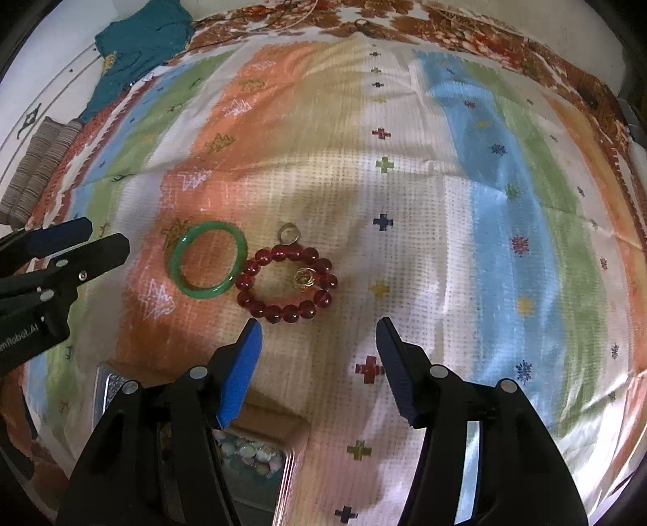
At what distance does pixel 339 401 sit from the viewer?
5.86 inches

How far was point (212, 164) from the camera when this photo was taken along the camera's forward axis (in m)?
0.236

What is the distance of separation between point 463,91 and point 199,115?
397 mm

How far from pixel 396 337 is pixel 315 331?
8.4 centimetres

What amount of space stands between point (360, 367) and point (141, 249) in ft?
0.752

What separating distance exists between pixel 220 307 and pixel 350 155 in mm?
173

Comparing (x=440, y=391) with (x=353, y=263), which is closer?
(x=440, y=391)

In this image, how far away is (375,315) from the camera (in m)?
0.170

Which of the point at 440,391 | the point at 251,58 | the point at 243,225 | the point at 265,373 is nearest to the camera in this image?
the point at 440,391

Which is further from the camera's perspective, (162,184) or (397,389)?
(162,184)

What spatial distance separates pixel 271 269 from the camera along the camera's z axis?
192 mm

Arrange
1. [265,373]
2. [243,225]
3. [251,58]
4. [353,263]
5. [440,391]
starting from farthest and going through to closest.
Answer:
[251,58]
[243,225]
[353,263]
[265,373]
[440,391]

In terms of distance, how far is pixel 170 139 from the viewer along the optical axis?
0.866 ft

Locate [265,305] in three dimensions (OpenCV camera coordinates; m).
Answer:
(-0.042, 0.030, 0.179)

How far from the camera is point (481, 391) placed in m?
0.067

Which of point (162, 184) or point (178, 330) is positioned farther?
point (162, 184)

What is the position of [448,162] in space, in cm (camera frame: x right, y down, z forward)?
(12.4, -10.1, 21.0)

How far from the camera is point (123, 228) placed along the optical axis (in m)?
0.212

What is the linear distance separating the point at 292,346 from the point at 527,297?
0.674 ft

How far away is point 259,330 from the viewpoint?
0.366 ft

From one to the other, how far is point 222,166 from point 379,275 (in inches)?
7.53

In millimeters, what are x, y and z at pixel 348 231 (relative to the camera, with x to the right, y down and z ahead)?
(20, -27, 197)

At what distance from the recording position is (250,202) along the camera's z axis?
0.704ft
